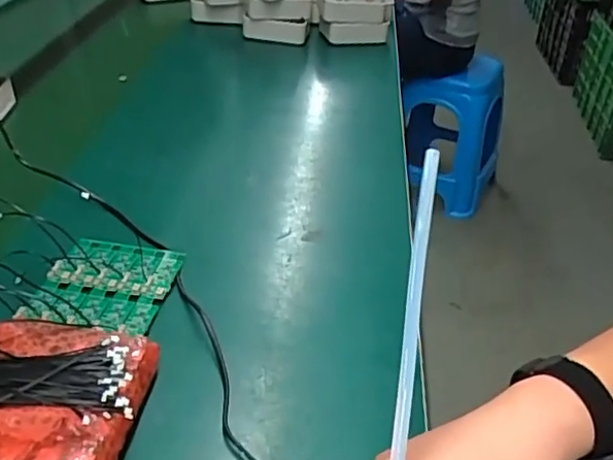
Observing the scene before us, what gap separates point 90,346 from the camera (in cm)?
49.8

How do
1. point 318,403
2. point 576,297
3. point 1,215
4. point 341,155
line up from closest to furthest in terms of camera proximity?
1. point 318,403
2. point 1,215
3. point 341,155
4. point 576,297

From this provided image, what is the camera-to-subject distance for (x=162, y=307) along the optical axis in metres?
0.59

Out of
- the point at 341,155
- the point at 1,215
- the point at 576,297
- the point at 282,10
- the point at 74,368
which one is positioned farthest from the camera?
the point at 576,297

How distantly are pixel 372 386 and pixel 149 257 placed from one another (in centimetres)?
27.2

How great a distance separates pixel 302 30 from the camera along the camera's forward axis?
1.21m

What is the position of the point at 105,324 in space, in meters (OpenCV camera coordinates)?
(-0.186, 0.088, 0.562)

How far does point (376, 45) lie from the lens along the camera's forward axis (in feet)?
4.08

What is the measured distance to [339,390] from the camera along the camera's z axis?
0.53 meters

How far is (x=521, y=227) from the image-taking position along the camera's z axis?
82.18 inches

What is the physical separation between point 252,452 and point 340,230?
0.31 m

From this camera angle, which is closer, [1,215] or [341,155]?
[1,215]

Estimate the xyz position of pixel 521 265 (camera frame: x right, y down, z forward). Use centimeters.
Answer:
(69.5, 11.6, 191.8)

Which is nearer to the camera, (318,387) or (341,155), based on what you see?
(318,387)

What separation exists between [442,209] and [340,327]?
1.45 m

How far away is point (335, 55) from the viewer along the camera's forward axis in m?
1.19

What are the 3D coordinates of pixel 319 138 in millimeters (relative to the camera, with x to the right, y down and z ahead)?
(21, -132, 884)

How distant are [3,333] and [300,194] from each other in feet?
1.27

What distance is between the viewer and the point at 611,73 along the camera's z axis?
7.972ft

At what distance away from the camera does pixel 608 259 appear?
80.77 inches

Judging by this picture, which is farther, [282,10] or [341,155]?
[282,10]

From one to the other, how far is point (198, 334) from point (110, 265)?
0.13 m

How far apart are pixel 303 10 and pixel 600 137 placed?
1.72 m
